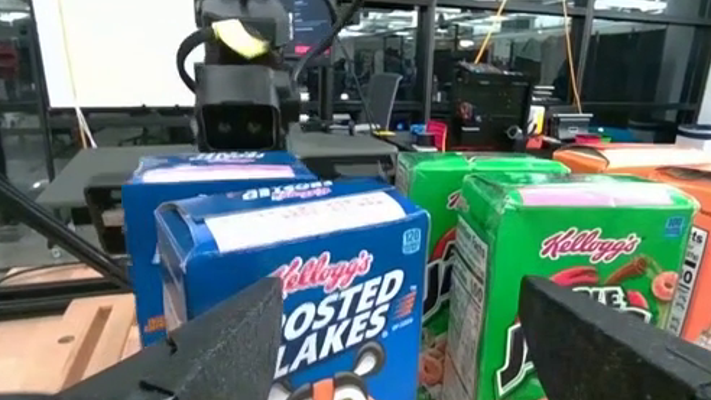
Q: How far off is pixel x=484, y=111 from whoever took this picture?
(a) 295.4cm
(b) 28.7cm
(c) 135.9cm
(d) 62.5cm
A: a
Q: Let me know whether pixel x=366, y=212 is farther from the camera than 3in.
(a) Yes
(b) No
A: a
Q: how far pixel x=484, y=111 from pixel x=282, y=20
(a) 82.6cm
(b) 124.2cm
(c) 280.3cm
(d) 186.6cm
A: c
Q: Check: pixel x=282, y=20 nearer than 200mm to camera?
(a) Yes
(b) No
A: b
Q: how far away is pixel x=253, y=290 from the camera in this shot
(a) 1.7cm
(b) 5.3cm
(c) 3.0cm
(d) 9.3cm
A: d
